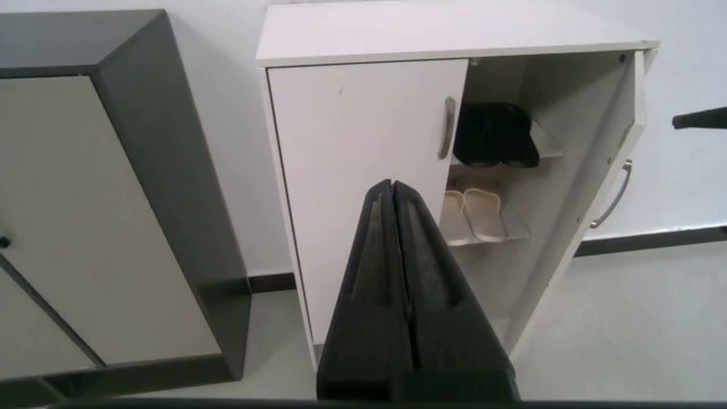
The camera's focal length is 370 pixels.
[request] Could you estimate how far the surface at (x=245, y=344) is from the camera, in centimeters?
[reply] In this image, the depth of the surface at (x=245, y=344) is roughly 98.3 cm.
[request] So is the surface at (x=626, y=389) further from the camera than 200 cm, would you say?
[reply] no
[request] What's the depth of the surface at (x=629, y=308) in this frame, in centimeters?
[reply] The range from the camera to the surface at (x=629, y=308) is 110.4 cm.
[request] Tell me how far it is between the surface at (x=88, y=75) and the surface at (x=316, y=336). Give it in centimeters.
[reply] A straight line from the surface at (x=88, y=75) to the surface at (x=316, y=336) would be 64.1 cm long.
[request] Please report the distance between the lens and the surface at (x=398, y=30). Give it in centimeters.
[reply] From the lens, the surface at (x=398, y=30) is about 51.9 cm away.
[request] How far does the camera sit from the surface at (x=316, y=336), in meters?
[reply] The surface at (x=316, y=336) has a depth from the camera of 0.837 m.
